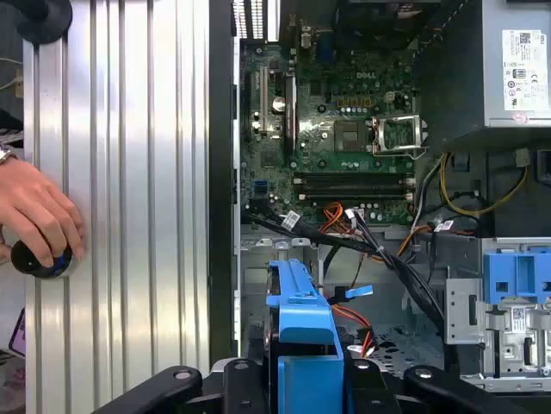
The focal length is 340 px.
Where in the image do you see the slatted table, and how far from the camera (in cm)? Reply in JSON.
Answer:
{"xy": [129, 172], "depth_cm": 47.4}

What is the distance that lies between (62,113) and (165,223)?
21.2 centimetres

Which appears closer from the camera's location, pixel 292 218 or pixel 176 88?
pixel 292 218

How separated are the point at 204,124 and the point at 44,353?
387mm

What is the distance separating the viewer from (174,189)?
18.70 inches

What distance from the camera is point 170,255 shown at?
473 mm

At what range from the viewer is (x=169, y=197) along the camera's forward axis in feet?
1.559

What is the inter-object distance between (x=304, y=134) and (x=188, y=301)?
10.95 inches

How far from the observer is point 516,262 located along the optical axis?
30.5 cm

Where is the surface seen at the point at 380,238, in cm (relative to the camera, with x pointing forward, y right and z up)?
(47.2, 14.7, -3.8)

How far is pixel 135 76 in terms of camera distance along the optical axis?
1.560 feet

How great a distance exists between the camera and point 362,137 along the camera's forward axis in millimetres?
461

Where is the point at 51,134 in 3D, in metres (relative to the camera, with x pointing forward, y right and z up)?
(0.473, -0.310, 0.107)

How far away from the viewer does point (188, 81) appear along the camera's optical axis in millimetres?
477

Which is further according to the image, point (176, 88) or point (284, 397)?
point (176, 88)

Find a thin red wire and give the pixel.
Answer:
(351,316)

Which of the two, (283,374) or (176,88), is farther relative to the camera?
(176,88)

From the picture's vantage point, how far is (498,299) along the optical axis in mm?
306

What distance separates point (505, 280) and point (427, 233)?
0.117 meters
